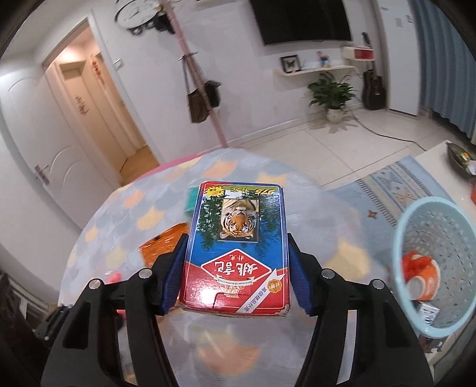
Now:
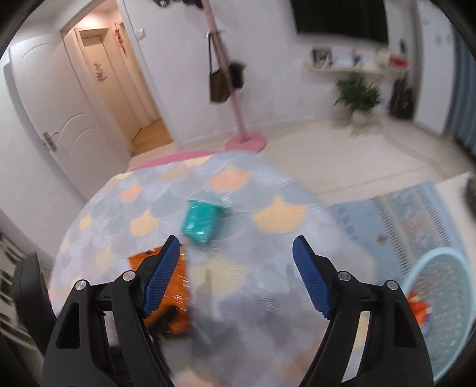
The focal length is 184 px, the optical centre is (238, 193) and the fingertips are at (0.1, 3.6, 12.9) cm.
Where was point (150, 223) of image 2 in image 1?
[155, 216]
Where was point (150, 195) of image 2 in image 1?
[153, 196]
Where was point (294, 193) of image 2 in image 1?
[275, 168]
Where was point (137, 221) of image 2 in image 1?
[144, 218]
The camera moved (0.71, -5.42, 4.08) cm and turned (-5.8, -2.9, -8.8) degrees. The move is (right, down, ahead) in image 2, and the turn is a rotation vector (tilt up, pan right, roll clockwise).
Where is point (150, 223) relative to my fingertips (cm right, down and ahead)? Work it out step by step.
In image 1: (155, 216)
Lens distortion: small
With the camera's turn undone = (155, 216) rotated by (5.8, 2.9, 8.8) degrees = (165, 185)
Disparity in y = 185 - 223 = -38 px
Pixels from centre = 185 - 193 = -8 px
Depth = (focal length * move down - pixels from centre * move ahead) / disparity = (184 * (-5.42) - (-8) * 4.08) / (-38) = (-997.28 - (-32.64)) / (-38) = -964.64 / (-38) = 25.4 cm
Right of the camera ~ -13.4 cm
Down from the camera ~ 4.5 cm
From the fingertips = (right, down, depth) - fingertips = (-13.4, 4.5, 25.4) - (0.1, 3.6, 12.9) = (-13.5, 0.9, 12.5) cm
Is that point where the fingertips would close? no
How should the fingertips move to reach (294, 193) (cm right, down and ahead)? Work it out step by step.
In image 1: (275, 168)
Lens distortion: small
With the camera's turn undone = (275, 168) rotated by (5.8, 2.9, 8.8) degrees = (290, 155)
Disparity in y = 155 - 193 = -38 px
Pixels from centre = 155 - 193 = -38 px
Depth = (focal length * move down - pixels from centre * move ahead) / disparity = (184 * (-5.42) - (-38) * 4.08) / (-38) = (-997.28 - (-155.04)) / (-38) = -842.24 / (-38) = 22.2 cm
Right of the camera ~ 7.0 cm
Down from the camera ~ 0.1 cm
From the fingertips = (right, down, depth) - fingertips = (7.0, 0.1, 22.2) - (0.1, 3.6, 12.9) = (6.9, -3.5, 9.3) cm
Is that point where the fingertips would close? no
